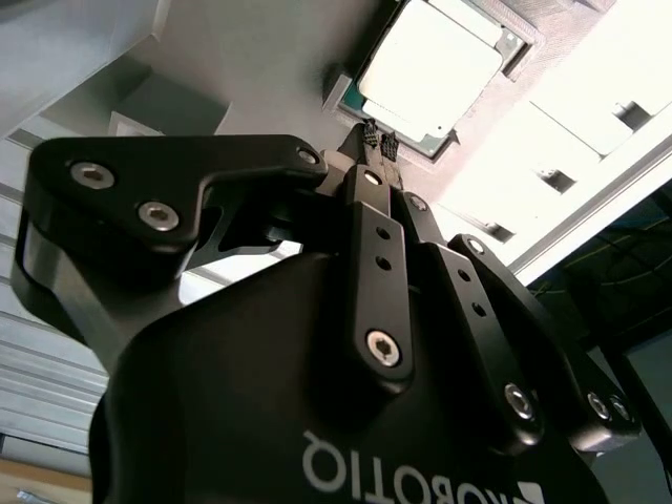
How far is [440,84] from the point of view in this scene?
15.7 centimetres

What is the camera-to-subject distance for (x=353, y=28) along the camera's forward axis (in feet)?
0.52

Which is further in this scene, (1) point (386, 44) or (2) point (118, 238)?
(1) point (386, 44)

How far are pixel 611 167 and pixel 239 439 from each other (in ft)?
0.71

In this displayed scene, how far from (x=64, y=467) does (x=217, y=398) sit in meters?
1.03

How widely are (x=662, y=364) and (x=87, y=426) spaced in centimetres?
126.2

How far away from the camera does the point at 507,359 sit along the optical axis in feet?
0.28

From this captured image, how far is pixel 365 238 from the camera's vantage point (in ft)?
0.31

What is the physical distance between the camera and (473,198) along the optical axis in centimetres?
21.5

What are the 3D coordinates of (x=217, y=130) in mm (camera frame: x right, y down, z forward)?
(-47, -49, 170)

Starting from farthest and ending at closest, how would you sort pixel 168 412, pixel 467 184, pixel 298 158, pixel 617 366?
pixel 617 366
pixel 467 184
pixel 298 158
pixel 168 412

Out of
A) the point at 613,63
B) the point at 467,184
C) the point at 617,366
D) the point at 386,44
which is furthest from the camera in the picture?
the point at 617,366

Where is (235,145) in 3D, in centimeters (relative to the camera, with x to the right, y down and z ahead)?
(-2.5, -2.7, 10.7)

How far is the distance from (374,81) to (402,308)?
0.10m

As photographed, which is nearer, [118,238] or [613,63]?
[118,238]

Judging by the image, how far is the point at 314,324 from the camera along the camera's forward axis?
0.08 metres

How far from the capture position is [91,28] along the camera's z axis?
0.361ft

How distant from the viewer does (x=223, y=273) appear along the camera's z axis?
26.0cm

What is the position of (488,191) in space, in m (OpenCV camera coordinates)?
(0.079, -0.030, 0.212)

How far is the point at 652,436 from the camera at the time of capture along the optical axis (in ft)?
3.30

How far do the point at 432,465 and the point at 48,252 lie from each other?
0.260ft

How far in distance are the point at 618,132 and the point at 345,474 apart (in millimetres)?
201

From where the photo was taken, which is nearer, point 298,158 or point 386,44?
point 298,158
